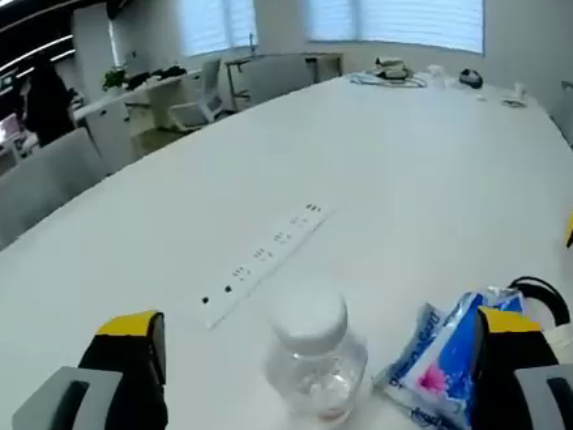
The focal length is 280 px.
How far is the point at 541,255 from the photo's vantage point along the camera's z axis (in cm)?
28.3

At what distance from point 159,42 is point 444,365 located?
5354 millimetres

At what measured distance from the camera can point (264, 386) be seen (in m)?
0.236

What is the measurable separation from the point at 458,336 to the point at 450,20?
2.404m

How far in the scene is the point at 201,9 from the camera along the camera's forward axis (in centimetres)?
297.5

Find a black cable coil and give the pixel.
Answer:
(542,296)

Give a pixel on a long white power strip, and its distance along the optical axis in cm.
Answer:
(264, 264), 37.0 cm

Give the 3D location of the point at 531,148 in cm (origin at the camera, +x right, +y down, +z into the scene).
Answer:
(71.7, -18.3, 55.5)

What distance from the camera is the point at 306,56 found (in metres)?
2.029

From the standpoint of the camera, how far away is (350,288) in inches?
12.66

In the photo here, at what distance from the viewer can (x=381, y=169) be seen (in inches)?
21.09

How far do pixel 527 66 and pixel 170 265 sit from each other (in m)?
2.534

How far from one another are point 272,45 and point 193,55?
1.598 m

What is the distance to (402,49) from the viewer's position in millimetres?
1901

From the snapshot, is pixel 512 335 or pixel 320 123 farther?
pixel 320 123

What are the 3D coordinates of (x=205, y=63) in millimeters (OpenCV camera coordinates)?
(-759, -1319, 2122)

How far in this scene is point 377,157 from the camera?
577mm

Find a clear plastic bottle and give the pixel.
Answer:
[315, 354]

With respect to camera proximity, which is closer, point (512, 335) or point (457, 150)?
point (512, 335)

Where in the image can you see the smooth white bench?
[389,183]

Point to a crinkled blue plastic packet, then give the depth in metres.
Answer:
(448,358), 0.200 metres

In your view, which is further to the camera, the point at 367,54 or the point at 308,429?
the point at 367,54
